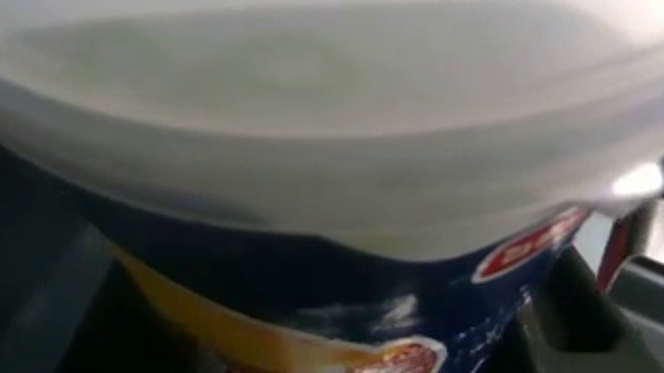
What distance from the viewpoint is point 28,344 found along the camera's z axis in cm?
26.3

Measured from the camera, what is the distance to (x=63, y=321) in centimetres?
26.9

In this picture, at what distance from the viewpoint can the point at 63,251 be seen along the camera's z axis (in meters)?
0.287

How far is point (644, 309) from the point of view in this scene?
19.20 inches
